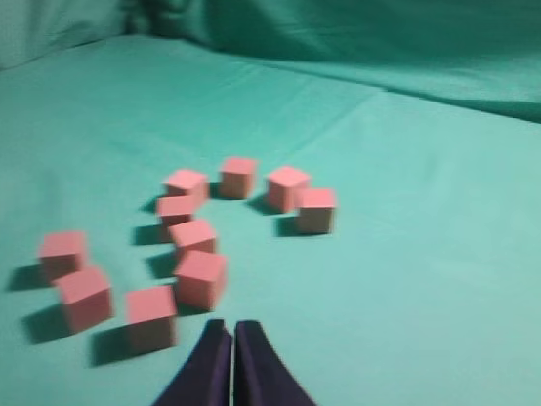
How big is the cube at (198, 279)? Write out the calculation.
Real span ≈ 4.1 cm
Opposite edges: (190, 305), (208, 253)
Apparent span = sqrt((208 - 190)^2 + (305 - 253)^2) = 55 px
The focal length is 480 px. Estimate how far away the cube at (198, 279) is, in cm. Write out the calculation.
Distance = focal length * real span / apparent span = 480 * 4.1 / 55 = 35.8 cm
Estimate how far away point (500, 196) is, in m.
0.464
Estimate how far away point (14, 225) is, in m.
0.460
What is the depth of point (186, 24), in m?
0.985
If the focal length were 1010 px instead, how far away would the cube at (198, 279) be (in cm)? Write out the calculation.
Distance = focal length * real span / apparent span = 1010 * 4.1 / 55 = 75.3 cm
